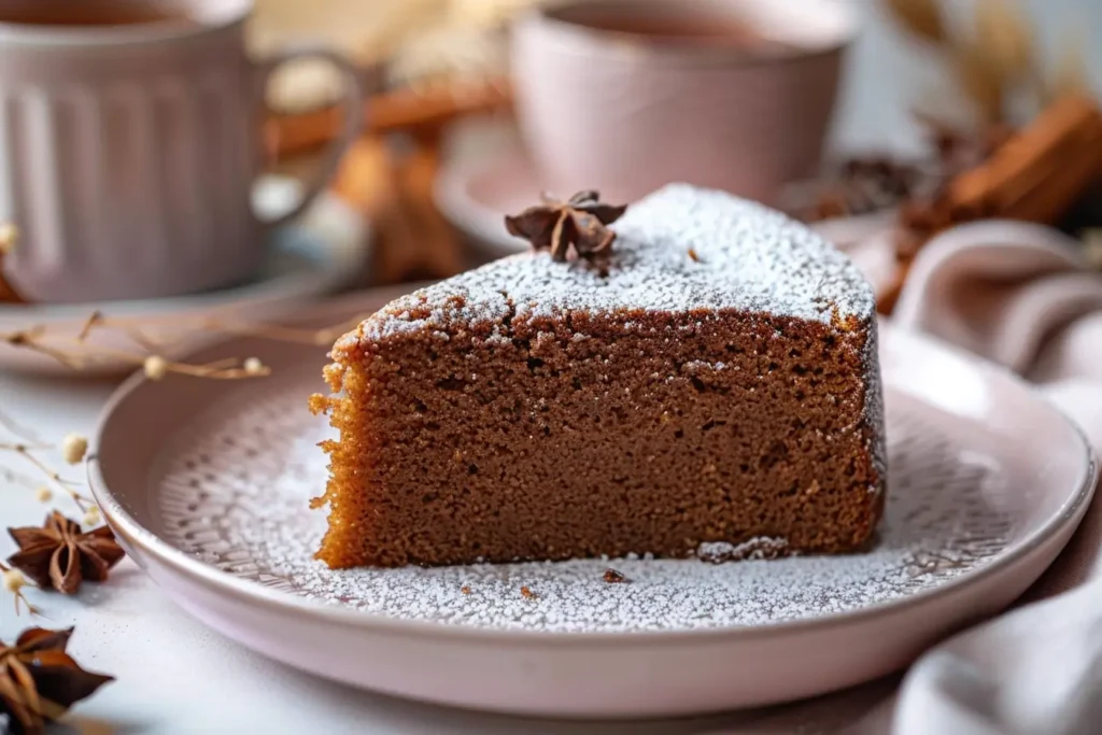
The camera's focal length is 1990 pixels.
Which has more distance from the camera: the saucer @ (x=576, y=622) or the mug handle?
The mug handle.

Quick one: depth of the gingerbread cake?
360 mm.

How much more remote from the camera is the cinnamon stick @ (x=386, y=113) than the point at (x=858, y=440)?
170 mm.

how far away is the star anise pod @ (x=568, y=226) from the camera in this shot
368 mm.

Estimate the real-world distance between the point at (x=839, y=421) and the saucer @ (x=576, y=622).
66 mm.

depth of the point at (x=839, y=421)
362 mm.

